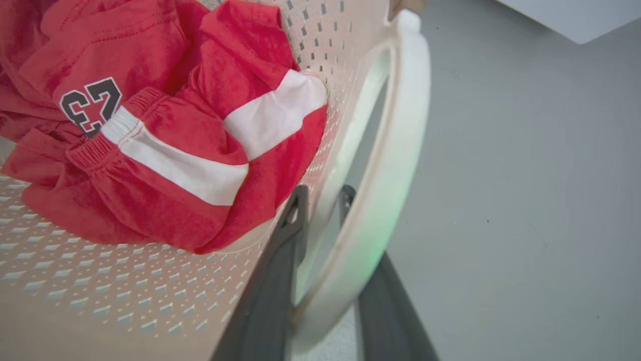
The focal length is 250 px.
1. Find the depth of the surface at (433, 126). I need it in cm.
Somewhere near 25 cm.
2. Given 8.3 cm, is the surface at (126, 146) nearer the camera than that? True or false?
false
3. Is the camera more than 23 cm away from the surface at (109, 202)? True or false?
false
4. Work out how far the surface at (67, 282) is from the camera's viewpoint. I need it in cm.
About 15 cm.
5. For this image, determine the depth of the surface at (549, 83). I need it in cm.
26 cm, roughly.
